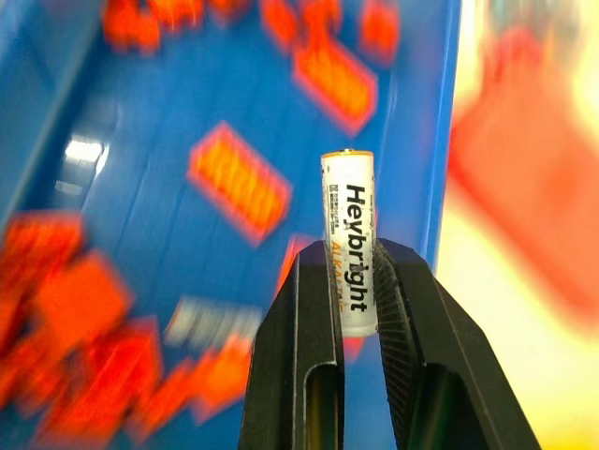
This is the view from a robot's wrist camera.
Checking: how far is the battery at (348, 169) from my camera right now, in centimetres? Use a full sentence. The battery at (348, 169) is at a depth of 9.3 cm.
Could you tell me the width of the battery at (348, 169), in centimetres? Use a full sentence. The width of the battery at (348, 169) is 1.2 cm.
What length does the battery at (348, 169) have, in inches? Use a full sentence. In real life, the battery at (348, 169) is about 1.9 in long.
